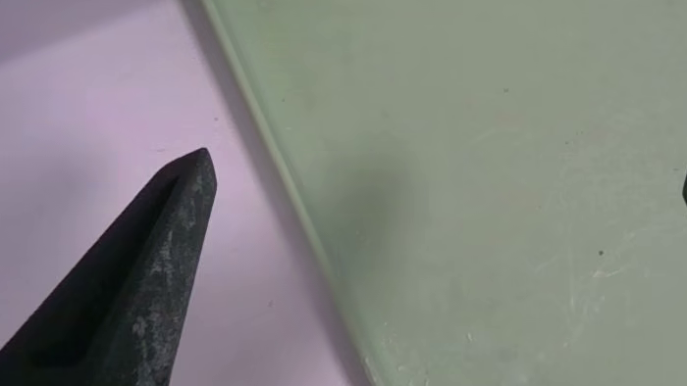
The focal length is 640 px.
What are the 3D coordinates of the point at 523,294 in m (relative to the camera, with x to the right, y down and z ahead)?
(0.061, 0.034, 0.209)

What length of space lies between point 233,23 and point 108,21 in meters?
0.041

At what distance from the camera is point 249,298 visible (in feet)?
0.680

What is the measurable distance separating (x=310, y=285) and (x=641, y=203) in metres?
0.118

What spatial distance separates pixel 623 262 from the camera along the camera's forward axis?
211 millimetres

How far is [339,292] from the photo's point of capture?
207 mm

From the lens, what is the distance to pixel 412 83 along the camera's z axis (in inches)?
8.50

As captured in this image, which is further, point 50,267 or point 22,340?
point 50,267

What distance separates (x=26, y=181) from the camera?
20.9 cm

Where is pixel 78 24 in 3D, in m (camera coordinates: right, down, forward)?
(-0.087, -0.056, 0.216)

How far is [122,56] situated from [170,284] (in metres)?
0.136

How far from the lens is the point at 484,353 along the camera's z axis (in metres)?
0.206

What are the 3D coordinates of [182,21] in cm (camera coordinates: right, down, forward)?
(-5.3, -5.8, 21.7)

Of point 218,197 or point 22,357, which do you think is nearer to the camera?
point 22,357

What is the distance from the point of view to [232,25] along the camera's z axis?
0.216 meters

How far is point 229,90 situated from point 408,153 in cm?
6.3

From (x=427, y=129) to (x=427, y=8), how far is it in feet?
0.142

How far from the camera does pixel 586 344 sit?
207 mm

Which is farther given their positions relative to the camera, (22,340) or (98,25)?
(98,25)

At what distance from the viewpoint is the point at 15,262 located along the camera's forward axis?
0.676 feet

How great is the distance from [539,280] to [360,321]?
0.062m
